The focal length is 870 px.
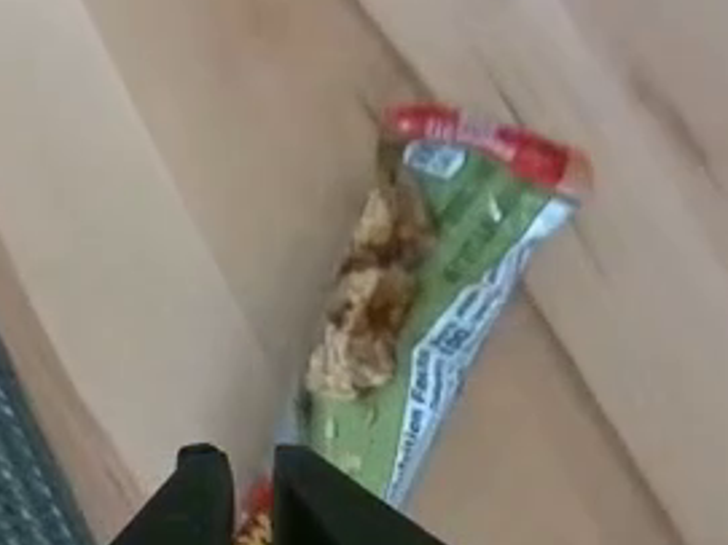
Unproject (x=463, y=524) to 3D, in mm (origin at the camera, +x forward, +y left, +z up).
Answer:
(185, -20, -52)

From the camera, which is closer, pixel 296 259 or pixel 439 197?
pixel 439 197

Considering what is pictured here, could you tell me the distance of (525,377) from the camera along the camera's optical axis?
187mm

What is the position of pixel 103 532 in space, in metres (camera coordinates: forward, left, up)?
(0.191, 0.059, -0.060)

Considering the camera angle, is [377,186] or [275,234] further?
[275,234]

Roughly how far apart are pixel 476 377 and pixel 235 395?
2.02 inches

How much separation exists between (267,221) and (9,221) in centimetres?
6.3

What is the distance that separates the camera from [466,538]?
0.18 metres

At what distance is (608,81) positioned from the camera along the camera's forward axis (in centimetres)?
19.0

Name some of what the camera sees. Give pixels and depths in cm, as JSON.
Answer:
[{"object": "green bar", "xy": [420, 307], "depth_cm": 17.0}]

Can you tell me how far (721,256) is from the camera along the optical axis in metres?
0.19

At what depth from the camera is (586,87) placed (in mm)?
191

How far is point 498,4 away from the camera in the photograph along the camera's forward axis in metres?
0.19

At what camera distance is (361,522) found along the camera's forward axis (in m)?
0.08

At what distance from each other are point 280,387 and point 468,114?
0.07 m

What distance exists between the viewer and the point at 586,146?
0.19 meters
